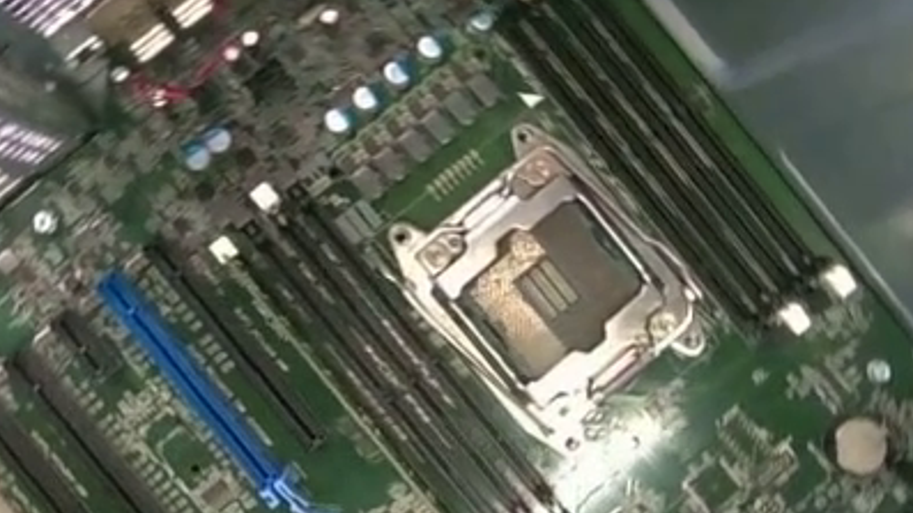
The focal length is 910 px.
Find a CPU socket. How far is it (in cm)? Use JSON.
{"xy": [536, 277], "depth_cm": 32.5}
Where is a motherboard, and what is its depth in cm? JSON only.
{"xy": [410, 258], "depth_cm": 32.3}
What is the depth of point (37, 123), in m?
0.277
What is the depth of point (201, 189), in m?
0.322
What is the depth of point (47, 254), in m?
0.320
